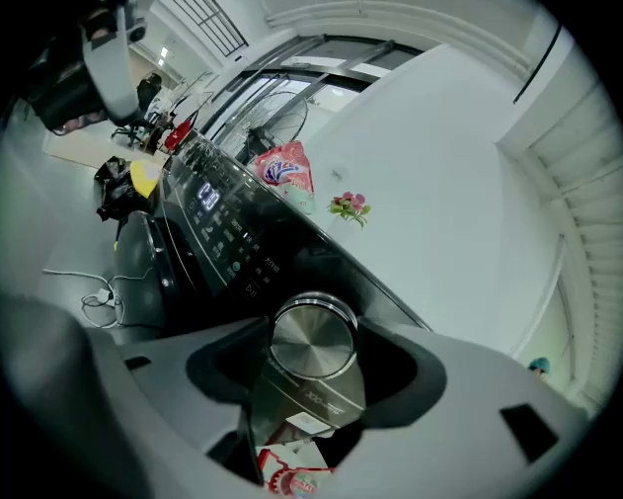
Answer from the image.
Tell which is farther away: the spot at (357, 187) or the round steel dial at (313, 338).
the spot at (357, 187)
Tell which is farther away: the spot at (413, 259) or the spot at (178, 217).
the spot at (413, 259)
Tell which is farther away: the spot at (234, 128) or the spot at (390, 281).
the spot at (234, 128)
